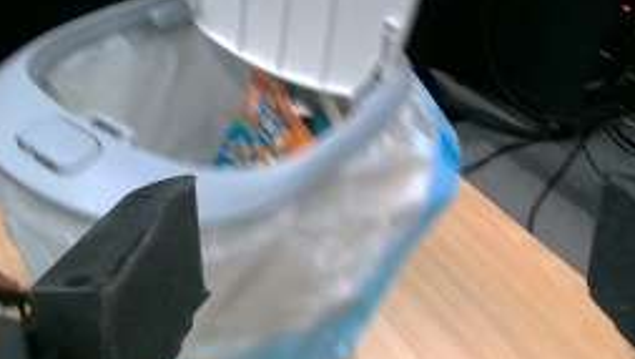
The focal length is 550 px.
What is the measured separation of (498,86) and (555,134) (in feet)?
0.83

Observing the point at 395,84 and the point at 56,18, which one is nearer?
the point at 395,84

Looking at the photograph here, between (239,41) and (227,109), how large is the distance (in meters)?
0.06

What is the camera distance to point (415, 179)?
0.27 meters

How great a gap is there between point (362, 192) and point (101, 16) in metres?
0.19

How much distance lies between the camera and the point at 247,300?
0.24 metres

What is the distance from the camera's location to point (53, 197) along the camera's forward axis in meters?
0.21

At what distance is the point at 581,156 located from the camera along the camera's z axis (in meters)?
1.73

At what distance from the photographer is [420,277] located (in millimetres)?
501

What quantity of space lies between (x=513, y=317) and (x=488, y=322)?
0.078 ft

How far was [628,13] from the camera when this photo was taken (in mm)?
1683

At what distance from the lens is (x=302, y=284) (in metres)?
0.24

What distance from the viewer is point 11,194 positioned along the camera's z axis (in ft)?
0.82

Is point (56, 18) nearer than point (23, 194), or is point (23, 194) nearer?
point (23, 194)

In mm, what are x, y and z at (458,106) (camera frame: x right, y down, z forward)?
(477, -247, 1819)

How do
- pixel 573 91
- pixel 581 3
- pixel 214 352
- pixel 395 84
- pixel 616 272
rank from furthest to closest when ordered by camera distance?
1. pixel 573 91
2. pixel 581 3
3. pixel 395 84
4. pixel 214 352
5. pixel 616 272

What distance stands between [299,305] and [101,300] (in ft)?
0.62

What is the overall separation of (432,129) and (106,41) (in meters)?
0.20

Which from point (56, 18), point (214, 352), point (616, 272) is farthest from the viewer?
point (56, 18)

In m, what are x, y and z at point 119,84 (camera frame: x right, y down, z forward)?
(-0.122, -0.059, 0.343)

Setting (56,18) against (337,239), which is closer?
(337,239)

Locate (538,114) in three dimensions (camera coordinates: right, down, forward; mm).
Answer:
(742, -219, 1784)

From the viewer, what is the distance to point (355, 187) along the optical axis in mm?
250
